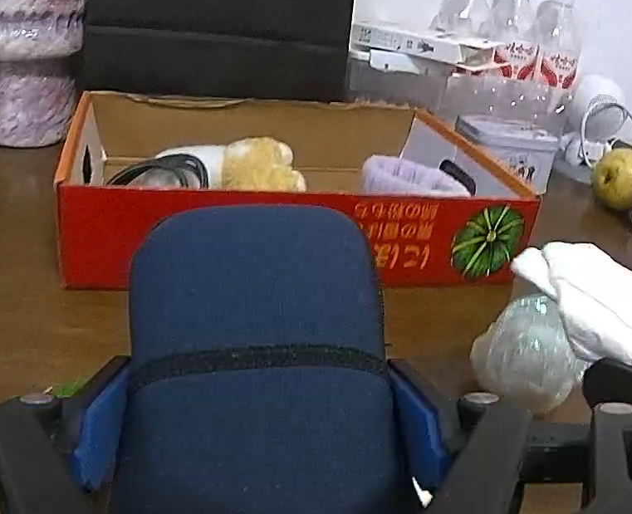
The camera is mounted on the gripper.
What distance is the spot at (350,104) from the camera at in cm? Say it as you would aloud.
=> fifty-nine centimetres
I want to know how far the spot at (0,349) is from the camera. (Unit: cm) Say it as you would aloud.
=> thirty-one centimetres
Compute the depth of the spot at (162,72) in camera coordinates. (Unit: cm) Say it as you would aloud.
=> fifty-six centimetres
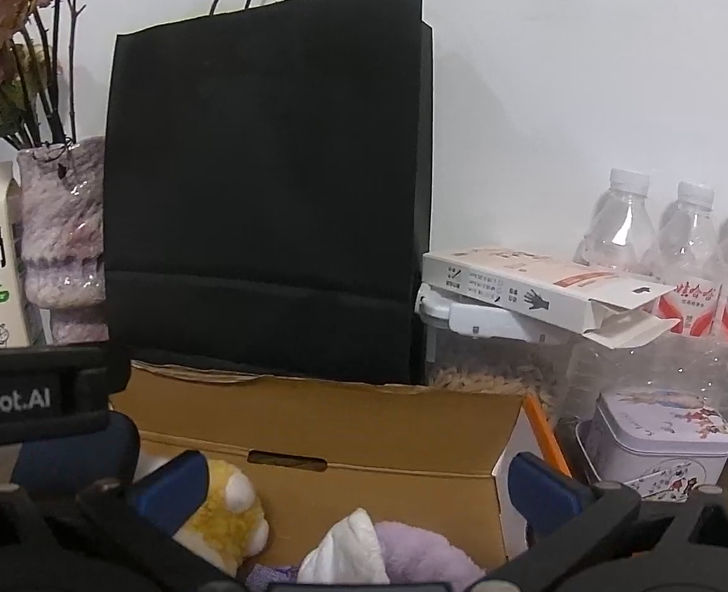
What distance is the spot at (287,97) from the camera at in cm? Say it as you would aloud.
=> twenty-eight centimetres
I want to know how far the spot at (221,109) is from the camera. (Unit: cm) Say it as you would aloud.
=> thirty centimetres
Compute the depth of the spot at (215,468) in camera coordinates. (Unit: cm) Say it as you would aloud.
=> twenty-two centimetres
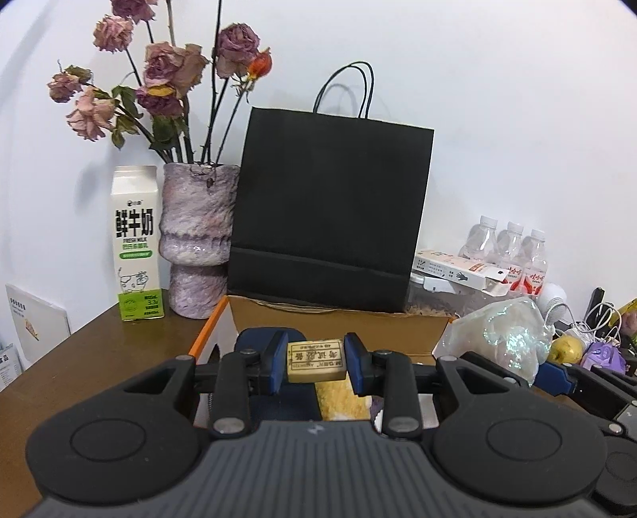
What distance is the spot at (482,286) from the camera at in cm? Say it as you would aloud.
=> thirty-six centimetres
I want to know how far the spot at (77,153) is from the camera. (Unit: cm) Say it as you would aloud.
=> forty-nine centimetres
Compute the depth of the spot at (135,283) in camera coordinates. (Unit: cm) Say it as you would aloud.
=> thirty-nine centimetres
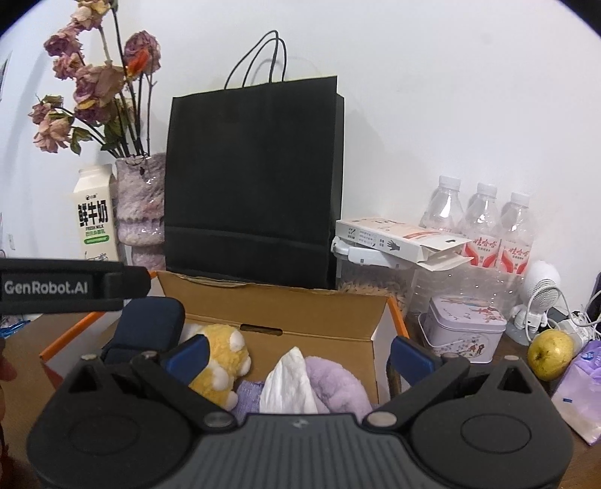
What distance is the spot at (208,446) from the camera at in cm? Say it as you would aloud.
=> five centimetres
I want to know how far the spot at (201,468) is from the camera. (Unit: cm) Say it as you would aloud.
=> four centimetres
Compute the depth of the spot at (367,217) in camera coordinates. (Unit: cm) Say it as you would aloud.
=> forty-two centimetres
